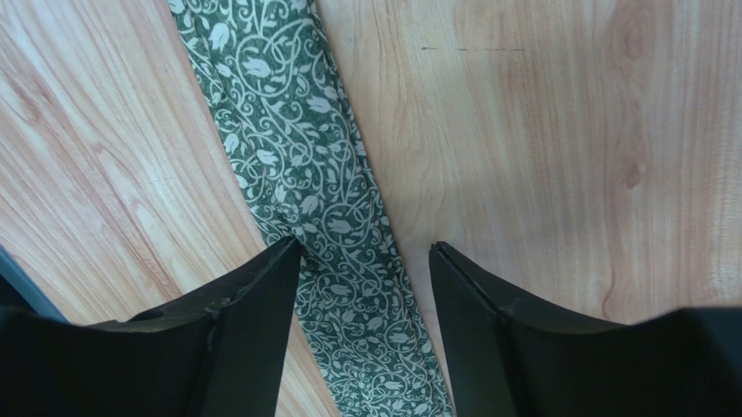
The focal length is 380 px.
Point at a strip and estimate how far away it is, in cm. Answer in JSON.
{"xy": [253, 39], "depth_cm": 11.7}
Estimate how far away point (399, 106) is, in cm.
12.7
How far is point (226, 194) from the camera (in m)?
0.147
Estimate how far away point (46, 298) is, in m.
0.181
